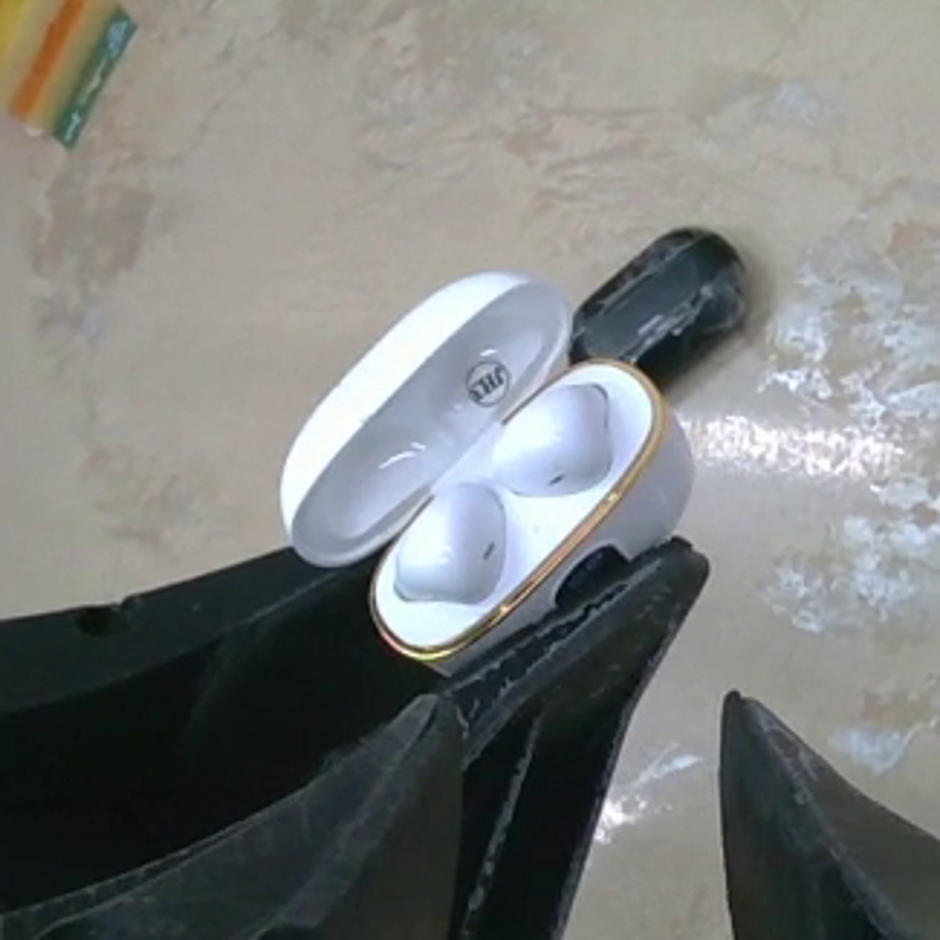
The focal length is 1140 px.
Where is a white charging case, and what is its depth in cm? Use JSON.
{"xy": [409, 426], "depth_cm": 16.1}
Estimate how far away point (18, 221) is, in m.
0.56
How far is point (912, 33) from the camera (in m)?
0.36
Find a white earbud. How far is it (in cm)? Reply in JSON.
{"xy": [556, 441], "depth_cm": 15.8}
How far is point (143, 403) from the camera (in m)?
0.51
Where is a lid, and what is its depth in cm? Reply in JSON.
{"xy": [487, 339], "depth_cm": 16.0}
